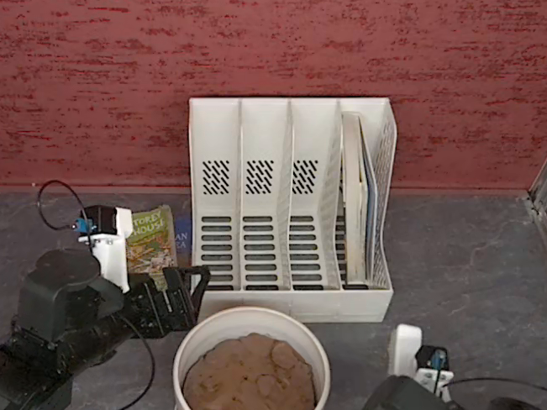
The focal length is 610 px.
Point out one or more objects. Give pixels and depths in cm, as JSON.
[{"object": "books in organizer", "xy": [360, 191], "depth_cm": 91.8}]
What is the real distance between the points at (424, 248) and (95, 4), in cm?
72.3
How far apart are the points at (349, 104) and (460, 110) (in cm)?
25.5
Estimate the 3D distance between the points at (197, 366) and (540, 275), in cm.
67.9
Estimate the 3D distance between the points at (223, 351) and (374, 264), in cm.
32.0
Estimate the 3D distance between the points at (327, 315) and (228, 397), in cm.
28.3
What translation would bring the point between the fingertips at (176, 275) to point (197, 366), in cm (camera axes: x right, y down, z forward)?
1.8, 13.8, 15.6
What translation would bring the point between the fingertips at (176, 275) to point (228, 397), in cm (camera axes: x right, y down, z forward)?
6.4, 17.1, 10.6
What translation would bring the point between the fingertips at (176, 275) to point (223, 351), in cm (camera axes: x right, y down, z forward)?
5.5, 11.9, 17.0
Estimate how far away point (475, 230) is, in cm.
118.5
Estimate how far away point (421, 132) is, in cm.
115.8
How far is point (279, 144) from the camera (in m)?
1.05
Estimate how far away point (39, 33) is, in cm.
99.9
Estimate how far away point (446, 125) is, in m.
1.14
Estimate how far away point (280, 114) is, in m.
1.01
